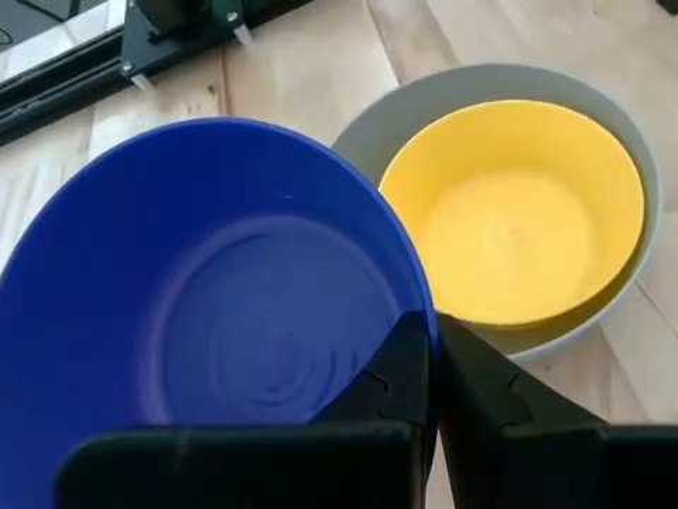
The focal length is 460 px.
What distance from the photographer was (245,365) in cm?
14.1

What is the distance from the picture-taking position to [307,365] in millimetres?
135

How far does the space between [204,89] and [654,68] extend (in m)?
0.362

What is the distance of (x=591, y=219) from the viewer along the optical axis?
208 millimetres

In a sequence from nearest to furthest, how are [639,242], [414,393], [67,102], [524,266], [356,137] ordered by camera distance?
[414,393]
[639,242]
[524,266]
[356,137]
[67,102]

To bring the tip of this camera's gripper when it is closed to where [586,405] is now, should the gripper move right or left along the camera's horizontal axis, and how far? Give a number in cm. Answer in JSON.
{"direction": "right", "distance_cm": 9.0}

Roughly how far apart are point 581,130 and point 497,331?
107 mm

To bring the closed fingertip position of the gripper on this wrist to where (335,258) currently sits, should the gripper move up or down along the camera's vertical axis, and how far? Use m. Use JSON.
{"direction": "up", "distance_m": 0.019}

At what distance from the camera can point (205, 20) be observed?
439 mm

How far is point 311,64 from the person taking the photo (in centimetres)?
39.5

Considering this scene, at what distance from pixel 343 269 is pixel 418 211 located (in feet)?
0.389

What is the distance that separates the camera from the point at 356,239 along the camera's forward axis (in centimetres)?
13.2

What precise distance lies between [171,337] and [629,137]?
0.197 metres

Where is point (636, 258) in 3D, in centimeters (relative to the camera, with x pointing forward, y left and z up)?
(16.6, -11.6, -0.1)

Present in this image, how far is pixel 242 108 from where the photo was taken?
39.9cm

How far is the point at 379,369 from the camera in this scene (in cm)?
7.6

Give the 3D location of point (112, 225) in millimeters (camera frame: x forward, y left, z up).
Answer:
(135, 63, 8)

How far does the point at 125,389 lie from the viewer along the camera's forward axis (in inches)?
5.63

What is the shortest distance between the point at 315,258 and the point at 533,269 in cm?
12.6

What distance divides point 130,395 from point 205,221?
0.186 feet

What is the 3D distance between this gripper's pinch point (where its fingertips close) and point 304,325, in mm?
44

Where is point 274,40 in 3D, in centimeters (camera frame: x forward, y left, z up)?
(43.4, 5.8, 19.9)

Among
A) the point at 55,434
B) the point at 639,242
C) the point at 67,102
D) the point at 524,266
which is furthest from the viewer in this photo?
the point at 67,102

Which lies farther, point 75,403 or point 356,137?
point 356,137

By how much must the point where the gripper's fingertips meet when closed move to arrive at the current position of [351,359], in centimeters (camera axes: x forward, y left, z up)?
(2.3, 1.8, -1.0)

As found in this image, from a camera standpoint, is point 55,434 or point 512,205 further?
point 512,205

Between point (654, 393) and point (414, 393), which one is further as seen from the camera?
point (654, 393)
